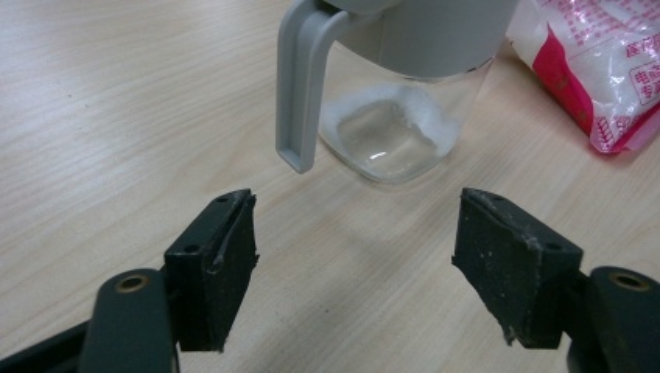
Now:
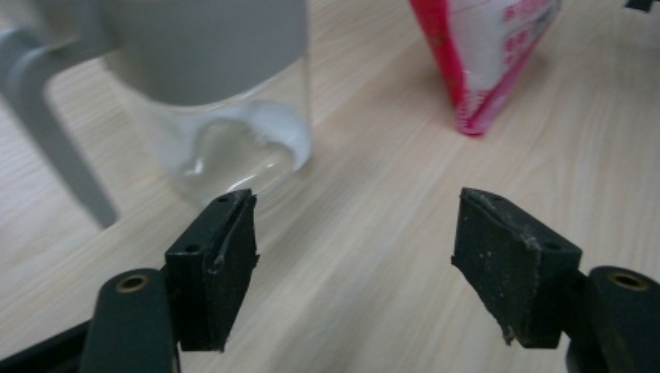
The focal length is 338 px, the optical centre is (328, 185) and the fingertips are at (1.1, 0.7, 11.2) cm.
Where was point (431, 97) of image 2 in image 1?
[555, 111]
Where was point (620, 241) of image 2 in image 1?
out of view
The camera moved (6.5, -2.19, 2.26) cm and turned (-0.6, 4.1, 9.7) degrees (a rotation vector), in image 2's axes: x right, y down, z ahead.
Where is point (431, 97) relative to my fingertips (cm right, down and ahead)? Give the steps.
Match in image 1: (555, 111)
Lens distortion: small
Corrected for the turn = (555, 111) rotated by (0.6, -4.1, -9.7) degrees = (507, 77)
Parallax in x = 507 − 431 = 76 px
Pixels from centre = 507 − 328 = 179 px
Depth = (focal length × move right − pixels from centre × move ahead) ÷ parallax = (338 × 6.5 − 179 × 2.26) ÷ 76 = (2197 − 404.54) ÷ 76 = 1792.46 ÷ 76 = 23.6 cm
Right of the camera ≈ 7.3 cm
Down from the camera ≈ -6.3 cm
From the fingertips = (right, down, depth) − fingertips = (7.3, -6.3, 23.6) − (1.1, 0.7, 11.2) = (6.2, -7.0, 12.4) cm
Between the fingers? no
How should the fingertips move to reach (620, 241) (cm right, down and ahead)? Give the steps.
Match in image 1: out of view, so can't triangulate
Estimated depth ≈ 16.0 cm
Right of the camera ≈ 14.0 cm
Down from the camera ≈ 2.7 cm
From the fingertips = (right, down, depth) − fingertips = (14.0, 2.7, 16.0) − (1.1, 0.7, 11.2) = (12.9, 2.0, 4.8) cm
Between the fingers? no
